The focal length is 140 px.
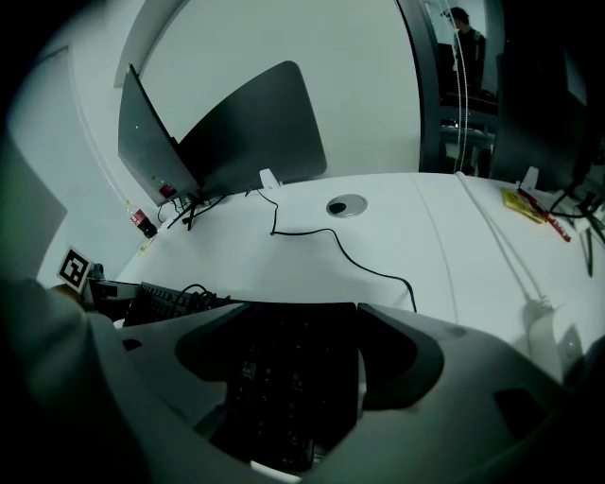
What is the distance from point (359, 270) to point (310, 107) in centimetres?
28.4

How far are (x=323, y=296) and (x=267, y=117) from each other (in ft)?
1.092

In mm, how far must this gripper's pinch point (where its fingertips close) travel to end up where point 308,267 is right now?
61

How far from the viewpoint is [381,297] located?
0.374 ft

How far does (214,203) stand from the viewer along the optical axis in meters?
0.490

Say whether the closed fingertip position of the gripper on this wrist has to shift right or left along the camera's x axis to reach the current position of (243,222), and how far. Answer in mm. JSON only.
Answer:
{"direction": "left", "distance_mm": 124}

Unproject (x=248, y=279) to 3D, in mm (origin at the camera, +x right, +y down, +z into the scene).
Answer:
(-74, 54, 176)

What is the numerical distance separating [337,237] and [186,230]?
19.31 inches

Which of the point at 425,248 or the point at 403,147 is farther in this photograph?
the point at 403,147

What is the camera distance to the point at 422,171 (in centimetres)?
38.6

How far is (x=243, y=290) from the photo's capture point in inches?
6.49

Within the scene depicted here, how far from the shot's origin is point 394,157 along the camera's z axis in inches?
15.03

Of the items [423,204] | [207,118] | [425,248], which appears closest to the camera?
[425,248]

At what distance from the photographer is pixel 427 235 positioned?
5.48 inches

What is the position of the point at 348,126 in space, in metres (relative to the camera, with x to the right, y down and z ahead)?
(0.134, -0.342, 0.363)

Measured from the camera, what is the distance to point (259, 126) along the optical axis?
256 mm

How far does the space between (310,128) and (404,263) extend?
0.276 meters

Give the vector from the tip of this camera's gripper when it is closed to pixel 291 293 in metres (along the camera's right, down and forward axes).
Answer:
(-0.007, 0.005, 0.038)

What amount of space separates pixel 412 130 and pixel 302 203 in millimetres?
412

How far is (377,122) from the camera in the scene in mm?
327

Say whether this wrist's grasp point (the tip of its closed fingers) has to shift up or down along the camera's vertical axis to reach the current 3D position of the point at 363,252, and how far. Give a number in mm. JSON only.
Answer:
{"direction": "up", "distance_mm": 36}

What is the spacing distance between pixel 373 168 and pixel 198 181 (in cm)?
52.5

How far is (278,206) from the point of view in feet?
0.962

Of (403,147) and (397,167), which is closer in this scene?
(403,147)

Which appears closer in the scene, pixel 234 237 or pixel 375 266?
pixel 375 266

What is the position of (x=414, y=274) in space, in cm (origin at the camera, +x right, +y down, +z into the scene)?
(10.6, 3.5, 11.6)

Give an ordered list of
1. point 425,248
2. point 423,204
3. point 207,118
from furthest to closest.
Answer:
point 207,118
point 423,204
point 425,248
